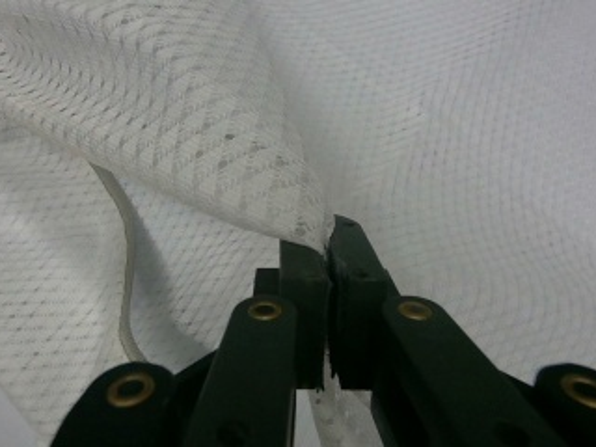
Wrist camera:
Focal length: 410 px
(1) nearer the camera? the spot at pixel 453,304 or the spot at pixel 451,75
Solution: Depth-wise, of the spot at pixel 453,304 and the spot at pixel 451,75, the nearer is the spot at pixel 453,304.
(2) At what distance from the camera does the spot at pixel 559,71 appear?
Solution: The depth at the spot at pixel 559,71 is 9.1 in.
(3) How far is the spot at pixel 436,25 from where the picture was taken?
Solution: The photo places the spot at pixel 436,25 at a depth of 9.3 in.
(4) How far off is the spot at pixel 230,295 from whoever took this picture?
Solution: The distance from the camera to the spot at pixel 230,295 is 7.3 in.
